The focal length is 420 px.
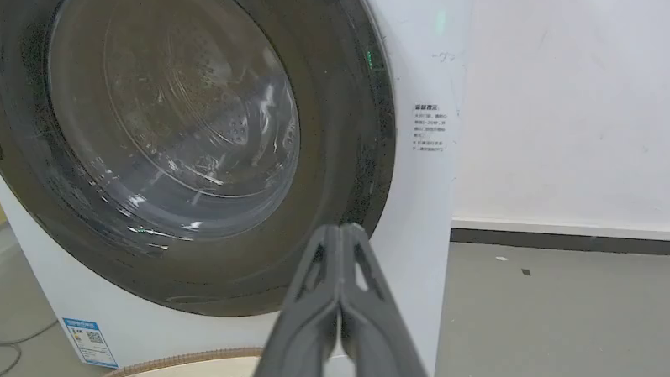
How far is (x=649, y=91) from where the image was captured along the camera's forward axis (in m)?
0.801

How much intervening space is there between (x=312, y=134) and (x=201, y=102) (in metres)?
0.167

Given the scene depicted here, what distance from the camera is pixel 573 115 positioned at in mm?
848

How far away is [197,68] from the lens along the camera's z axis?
1.538 feet

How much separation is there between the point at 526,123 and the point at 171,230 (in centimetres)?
72.8

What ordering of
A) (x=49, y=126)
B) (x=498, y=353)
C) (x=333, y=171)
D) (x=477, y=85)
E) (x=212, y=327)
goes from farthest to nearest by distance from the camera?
1. (x=477, y=85)
2. (x=498, y=353)
3. (x=212, y=327)
4. (x=49, y=126)
5. (x=333, y=171)

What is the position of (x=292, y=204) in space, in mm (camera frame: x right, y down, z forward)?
(-48, 19, 462)

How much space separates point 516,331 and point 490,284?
0.141 m

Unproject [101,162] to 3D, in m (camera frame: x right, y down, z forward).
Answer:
(-0.301, -0.033, 0.527)

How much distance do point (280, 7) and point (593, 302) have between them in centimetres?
83.7

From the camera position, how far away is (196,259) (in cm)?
51.4

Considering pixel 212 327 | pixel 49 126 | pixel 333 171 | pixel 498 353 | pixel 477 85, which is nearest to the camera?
pixel 333 171

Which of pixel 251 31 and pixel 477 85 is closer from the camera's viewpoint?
pixel 251 31

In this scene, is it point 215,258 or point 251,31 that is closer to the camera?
point 251,31

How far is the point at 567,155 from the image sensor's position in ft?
2.909

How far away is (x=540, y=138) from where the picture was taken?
88.2 centimetres

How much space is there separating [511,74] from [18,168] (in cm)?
84.1

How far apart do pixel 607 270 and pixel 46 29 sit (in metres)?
1.096

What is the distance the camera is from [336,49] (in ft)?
1.141

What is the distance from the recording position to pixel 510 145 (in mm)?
900

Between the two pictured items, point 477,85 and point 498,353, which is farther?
point 477,85

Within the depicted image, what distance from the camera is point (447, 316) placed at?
0.816 meters

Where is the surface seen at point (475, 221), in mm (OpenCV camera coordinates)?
(339, 81, 994)
